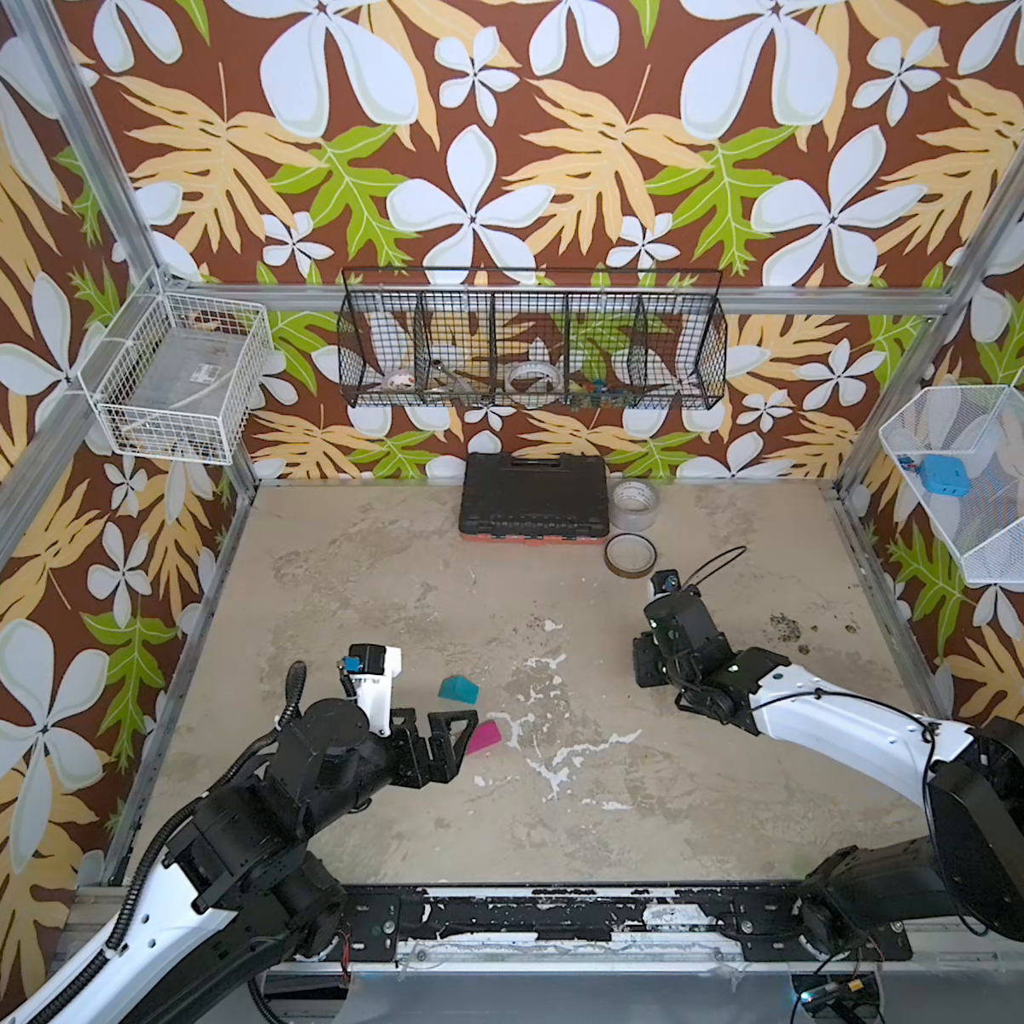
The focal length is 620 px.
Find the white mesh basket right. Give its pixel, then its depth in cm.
(1020, 491), 82.8 cm
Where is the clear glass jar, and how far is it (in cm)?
(632, 503), 118.7 cm
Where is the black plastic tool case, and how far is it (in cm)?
(503, 497), 115.5 cm
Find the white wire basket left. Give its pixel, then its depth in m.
(177, 377), 0.871 m
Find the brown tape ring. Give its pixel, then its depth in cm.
(627, 555), 110.6 cm
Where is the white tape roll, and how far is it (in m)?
(530, 377), 1.007 m
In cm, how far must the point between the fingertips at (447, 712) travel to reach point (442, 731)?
9.8
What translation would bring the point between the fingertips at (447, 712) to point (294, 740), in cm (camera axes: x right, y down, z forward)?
-9.9, -3.5, -21.3
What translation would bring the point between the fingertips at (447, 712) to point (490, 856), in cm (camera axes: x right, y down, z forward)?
4.5, 21.2, 9.7
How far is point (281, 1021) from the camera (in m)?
0.695
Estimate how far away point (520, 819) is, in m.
0.838
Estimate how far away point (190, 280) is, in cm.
94.2
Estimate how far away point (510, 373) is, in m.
0.990
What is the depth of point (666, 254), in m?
0.912
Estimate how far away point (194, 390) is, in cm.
85.0
